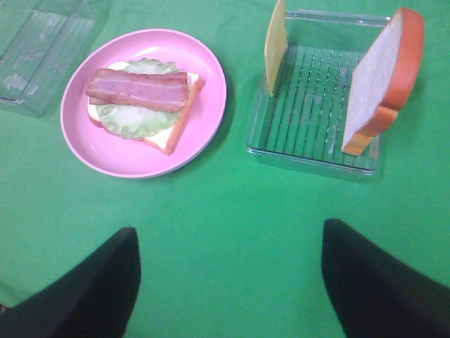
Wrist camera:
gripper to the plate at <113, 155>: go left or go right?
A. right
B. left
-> B. left
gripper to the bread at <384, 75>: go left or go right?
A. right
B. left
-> A. right
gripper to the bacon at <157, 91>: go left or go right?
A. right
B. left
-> B. left
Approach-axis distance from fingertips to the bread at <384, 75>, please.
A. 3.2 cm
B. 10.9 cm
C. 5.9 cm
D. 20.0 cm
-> D. 20.0 cm
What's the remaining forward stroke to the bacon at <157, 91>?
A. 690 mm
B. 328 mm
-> B. 328 mm
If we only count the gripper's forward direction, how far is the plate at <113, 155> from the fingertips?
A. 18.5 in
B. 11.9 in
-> B. 11.9 in
